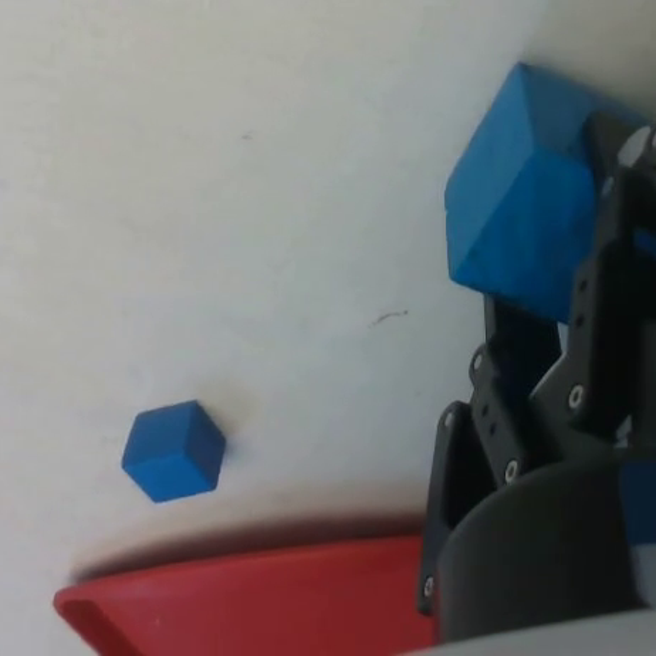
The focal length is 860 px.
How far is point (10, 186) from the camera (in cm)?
29.4
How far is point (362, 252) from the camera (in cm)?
31.3
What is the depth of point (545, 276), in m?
0.240
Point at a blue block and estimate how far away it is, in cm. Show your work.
Position in the image: (176, 446)
Edges: (123, 463), (225, 439)
Size in the image = √((225 - 123)² + (463 - 439)²) = 105 px
Physical size ≈ 4.4 cm
Distance = focal length · physical size / size in the image = 860 · 4.4 / 105 = 36.0 cm
